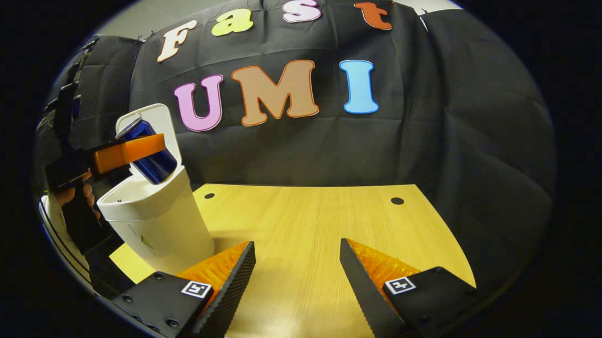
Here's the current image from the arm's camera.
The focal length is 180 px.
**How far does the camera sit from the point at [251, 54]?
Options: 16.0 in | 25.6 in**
25.6 in

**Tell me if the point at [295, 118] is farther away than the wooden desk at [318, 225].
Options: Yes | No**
Yes

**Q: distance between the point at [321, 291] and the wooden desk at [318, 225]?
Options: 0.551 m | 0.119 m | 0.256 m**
0.256 m

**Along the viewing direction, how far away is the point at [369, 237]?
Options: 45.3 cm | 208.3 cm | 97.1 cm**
45.3 cm

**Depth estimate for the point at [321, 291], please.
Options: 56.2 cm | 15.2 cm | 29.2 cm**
29.2 cm

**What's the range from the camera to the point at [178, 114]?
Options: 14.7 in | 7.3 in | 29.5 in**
29.5 in

